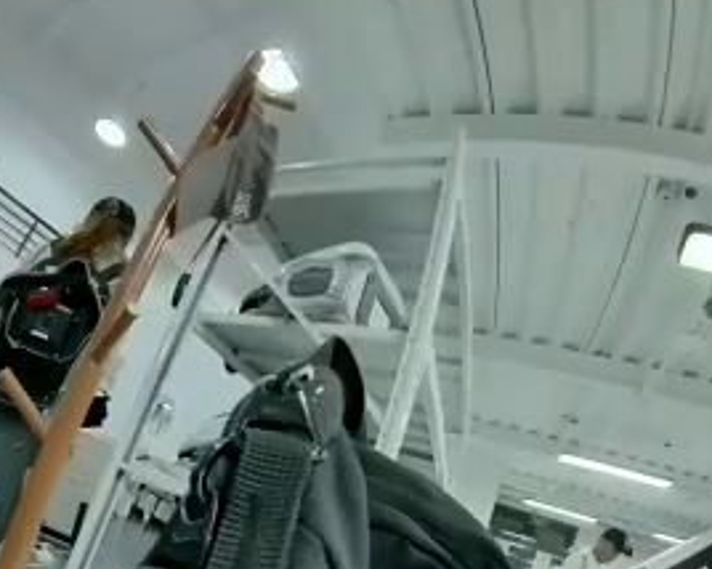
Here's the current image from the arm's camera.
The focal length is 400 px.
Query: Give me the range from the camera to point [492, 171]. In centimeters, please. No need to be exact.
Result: 223 centimeters.
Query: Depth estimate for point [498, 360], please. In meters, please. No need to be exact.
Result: 3.42 meters.
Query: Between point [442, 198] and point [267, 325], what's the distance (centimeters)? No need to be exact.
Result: 48 centimeters.
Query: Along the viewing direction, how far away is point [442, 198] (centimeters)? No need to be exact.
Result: 95 centimeters.
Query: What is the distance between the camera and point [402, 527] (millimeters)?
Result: 183 millimeters.
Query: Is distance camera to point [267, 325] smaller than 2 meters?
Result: Yep.
